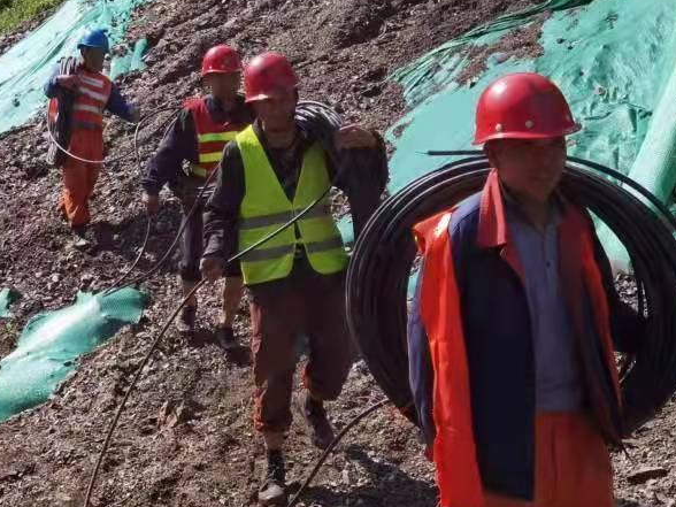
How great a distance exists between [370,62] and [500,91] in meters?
5.15

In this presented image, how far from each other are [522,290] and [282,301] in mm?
1900

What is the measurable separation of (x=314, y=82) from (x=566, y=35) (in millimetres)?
1733

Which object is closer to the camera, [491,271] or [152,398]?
[491,271]

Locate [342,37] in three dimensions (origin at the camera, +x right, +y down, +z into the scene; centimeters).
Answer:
(2, -133, 860)

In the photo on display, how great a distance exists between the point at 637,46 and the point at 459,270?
12.2 feet

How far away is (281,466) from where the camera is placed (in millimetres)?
4945

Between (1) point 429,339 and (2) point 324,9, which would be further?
(2) point 324,9

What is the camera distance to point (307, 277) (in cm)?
489

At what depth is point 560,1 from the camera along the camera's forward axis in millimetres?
7356

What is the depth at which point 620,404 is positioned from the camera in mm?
3153

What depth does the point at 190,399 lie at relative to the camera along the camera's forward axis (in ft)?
19.0

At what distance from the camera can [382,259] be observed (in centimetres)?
370

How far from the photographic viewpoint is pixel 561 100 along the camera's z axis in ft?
10.1

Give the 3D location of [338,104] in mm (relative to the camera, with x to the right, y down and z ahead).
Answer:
(1, -841, 7858)

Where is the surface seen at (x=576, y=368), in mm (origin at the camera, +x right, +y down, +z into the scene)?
(517, 249, 3133)

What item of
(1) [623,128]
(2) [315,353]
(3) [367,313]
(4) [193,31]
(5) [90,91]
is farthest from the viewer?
(4) [193,31]

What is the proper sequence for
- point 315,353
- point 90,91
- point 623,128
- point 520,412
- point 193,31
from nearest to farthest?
point 520,412
point 315,353
point 623,128
point 90,91
point 193,31

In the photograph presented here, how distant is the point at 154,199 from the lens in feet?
20.6

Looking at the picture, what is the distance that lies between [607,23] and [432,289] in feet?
13.4

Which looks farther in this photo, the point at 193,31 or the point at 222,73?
the point at 193,31

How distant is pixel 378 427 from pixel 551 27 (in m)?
2.82

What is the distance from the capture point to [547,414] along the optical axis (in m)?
3.11
